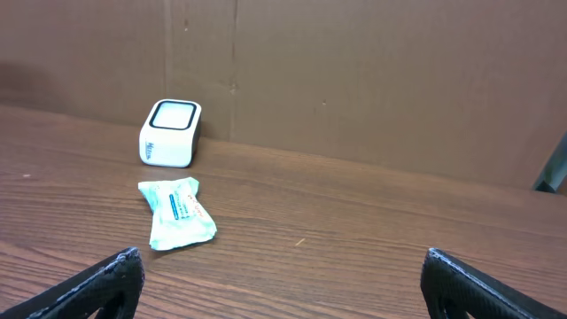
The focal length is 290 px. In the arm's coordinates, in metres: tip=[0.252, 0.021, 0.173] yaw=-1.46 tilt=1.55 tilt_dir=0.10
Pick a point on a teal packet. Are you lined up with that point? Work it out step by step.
Teal packet: pixel (183, 227)
Spot straight below the gripper: below the picture
Error right in the picture ≈ -0.095 m
Error up in the picture ≈ 0.195 m
Picture right, in the arm's axes = (cos(yaw), sin(yaw)) = (cos(-1.46), sin(-1.46)) = (0.111, -0.994)
Picture up, in the arm's axes = (-sin(yaw), cos(yaw)) = (0.994, 0.111)
Move = error right × picture right + error up × picture up = -0.095 × (0.111, -0.994) + 0.195 × (0.994, 0.111) = (0.183, 0.116) m
Target = tip + move = (0.252, 0.021) + (0.183, 0.116) = (0.435, 0.137) m
Distance to move = √(0.183² + 0.116²) = 0.217 m
Lined up (within 0.02 m)? 0.217 ≥ 0.02, so no
